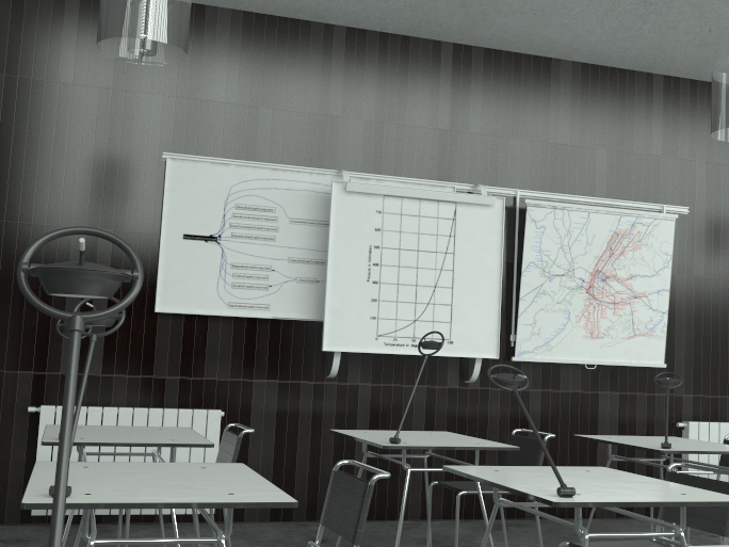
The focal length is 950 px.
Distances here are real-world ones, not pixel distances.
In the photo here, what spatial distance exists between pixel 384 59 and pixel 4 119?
8.05 ft

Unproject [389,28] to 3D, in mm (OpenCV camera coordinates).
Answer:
(170, -1659, 6412)

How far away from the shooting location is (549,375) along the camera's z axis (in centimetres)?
653

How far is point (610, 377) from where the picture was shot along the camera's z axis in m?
6.67

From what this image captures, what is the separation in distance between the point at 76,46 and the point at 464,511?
3.88m

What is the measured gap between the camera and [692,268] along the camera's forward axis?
6.94 meters

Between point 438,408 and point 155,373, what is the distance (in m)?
1.86

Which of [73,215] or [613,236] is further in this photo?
[613,236]

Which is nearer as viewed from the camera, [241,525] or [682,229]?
[241,525]

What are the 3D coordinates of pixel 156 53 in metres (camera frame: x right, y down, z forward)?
(-0.85, -0.90, 3.90)

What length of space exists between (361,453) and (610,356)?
1901mm

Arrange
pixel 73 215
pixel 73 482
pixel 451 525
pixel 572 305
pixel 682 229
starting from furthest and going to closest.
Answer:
pixel 682 229 > pixel 572 305 > pixel 451 525 > pixel 73 215 > pixel 73 482

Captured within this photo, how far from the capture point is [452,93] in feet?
21.4

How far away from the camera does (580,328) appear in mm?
6530

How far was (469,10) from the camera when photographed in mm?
6260

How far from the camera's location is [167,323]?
5.81 metres

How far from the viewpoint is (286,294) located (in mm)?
6001

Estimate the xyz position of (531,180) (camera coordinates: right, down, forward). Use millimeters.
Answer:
(1173, -651, 6628)

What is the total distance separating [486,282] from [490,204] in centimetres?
52

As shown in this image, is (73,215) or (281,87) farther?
(281,87)

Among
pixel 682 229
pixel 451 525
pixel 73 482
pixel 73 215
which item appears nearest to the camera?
pixel 73 482

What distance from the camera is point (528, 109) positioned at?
6.69m

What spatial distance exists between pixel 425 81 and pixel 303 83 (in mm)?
865
